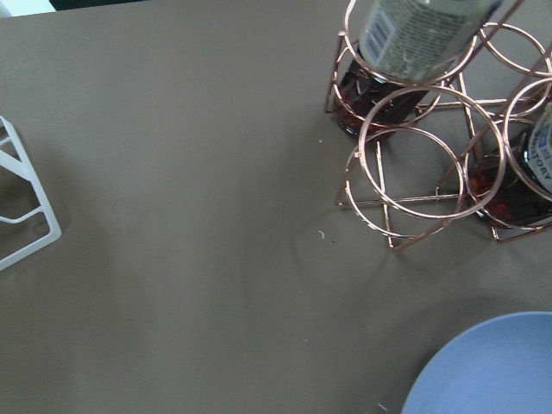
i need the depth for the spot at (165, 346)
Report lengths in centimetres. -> ~32.4 cm
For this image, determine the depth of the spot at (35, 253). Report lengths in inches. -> ~13.6 in
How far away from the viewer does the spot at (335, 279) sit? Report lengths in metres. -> ~0.335 m
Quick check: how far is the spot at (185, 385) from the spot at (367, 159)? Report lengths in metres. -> ~0.244 m
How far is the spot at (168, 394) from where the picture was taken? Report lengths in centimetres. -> ~31.4 cm
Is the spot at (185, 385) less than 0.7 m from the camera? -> yes
